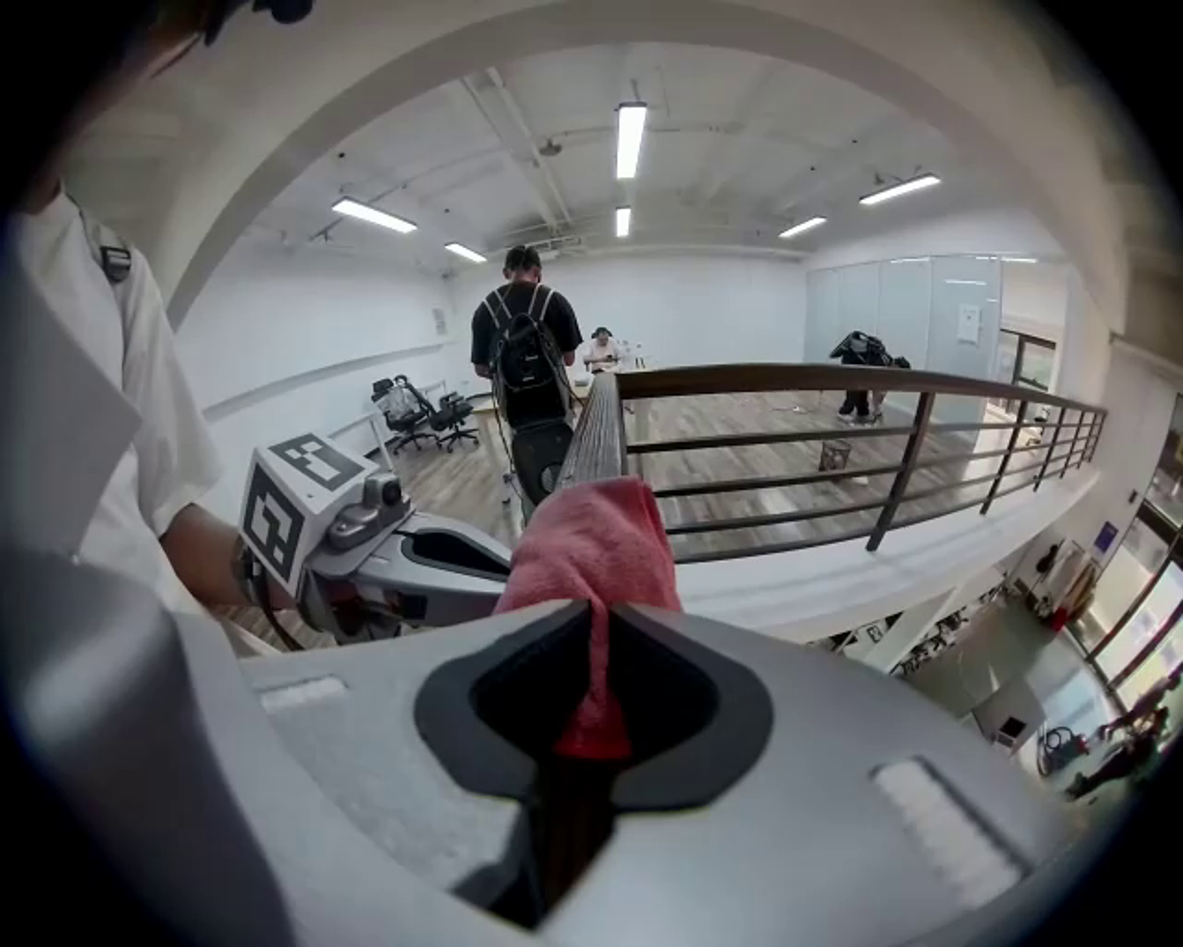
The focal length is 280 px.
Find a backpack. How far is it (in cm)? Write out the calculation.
Position in the image: (527, 367)
Opposite edges: (518, 310), (536, 422)
Size in the image = sqrt((536 - 518)^2 + (422 - 310)^2) = 113 px
Physical size ≈ 48.3 cm
Depth = focal length * physical size / size in the image = 280 * 48.3 / 113 = 119.7 cm
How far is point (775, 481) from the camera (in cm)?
85.9
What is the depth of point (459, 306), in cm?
504.3
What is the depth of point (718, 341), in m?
5.156
